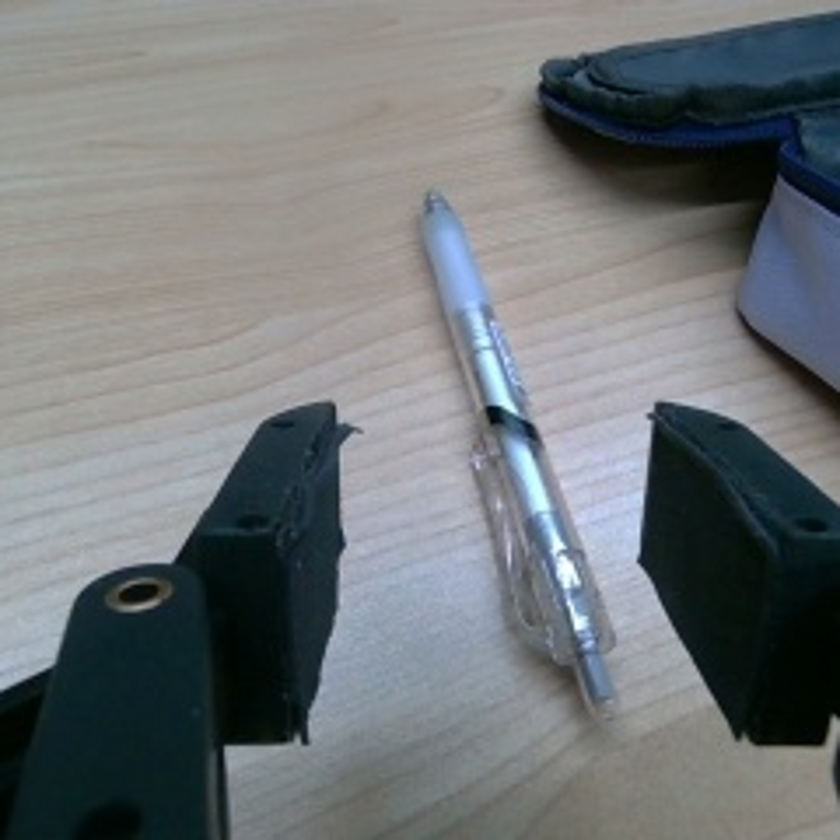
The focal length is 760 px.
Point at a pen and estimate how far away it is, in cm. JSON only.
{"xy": [561, 621], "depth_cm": 13.3}
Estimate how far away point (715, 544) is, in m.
0.080
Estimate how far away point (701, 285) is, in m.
0.206
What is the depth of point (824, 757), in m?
0.128
